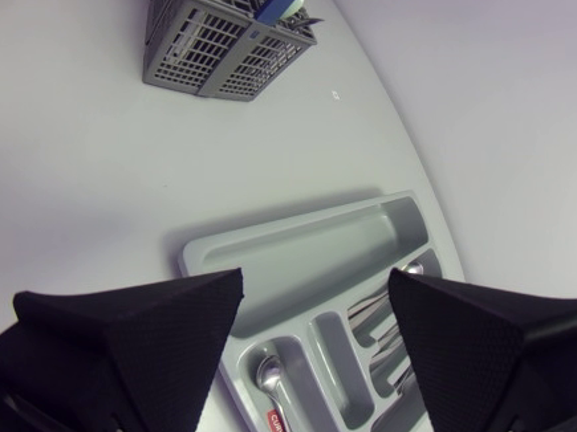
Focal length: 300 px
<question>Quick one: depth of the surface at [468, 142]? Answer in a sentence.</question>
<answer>From the viewpoint of this photo, the surface at [468, 142] is 58.6 cm away.</answer>
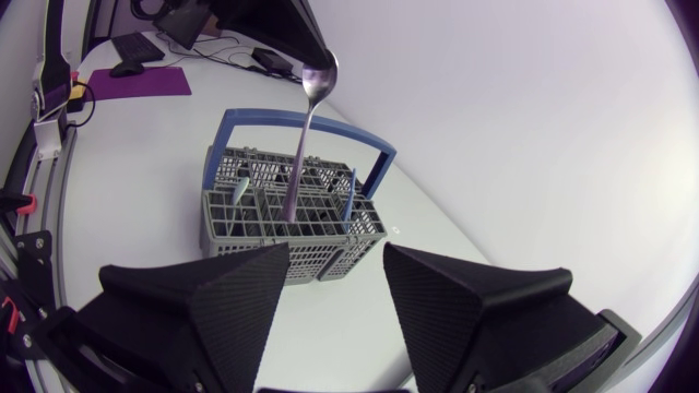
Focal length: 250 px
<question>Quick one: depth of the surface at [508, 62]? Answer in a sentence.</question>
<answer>From the viewpoint of this photo, the surface at [508, 62] is 51.5 cm away.</answer>
